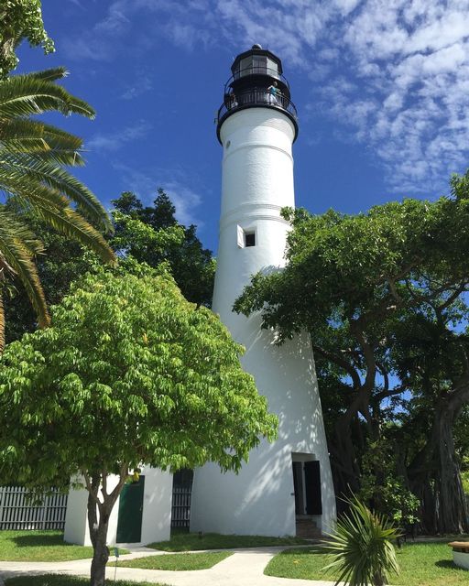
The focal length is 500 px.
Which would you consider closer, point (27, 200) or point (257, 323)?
point (27, 200)

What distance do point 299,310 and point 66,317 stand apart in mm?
9627

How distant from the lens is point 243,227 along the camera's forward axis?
1997 centimetres

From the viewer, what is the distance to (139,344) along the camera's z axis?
849 centimetres

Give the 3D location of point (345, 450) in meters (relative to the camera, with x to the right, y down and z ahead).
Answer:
(4.24, 6.03, 19.20)

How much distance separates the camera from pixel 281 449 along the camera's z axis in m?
16.5

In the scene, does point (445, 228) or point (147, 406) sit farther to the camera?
point (445, 228)

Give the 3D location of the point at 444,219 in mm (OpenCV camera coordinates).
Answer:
(6371, -2235, 15258)

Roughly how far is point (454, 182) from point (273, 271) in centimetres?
689

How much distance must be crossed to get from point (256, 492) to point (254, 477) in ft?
1.46

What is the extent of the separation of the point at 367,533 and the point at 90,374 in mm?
4560

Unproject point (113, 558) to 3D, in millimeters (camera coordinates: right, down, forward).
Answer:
(-3094, 6784, 12836)

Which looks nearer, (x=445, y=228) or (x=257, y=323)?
(x=445, y=228)

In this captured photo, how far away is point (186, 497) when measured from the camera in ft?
64.9

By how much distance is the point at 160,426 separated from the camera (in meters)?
7.98

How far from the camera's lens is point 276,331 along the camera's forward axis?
18.4 m

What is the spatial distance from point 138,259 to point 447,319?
44.4 feet

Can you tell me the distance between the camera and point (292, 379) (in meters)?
17.9

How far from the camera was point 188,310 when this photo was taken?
10.2 metres

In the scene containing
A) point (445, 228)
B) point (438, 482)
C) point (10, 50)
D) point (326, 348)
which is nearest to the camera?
point (10, 50)

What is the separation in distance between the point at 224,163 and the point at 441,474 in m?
14.7

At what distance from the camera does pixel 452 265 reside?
16359 millimetres

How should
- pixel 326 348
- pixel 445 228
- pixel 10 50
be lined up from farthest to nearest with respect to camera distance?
pixel 326 348 → pixel 445 228 → pixel 10 50
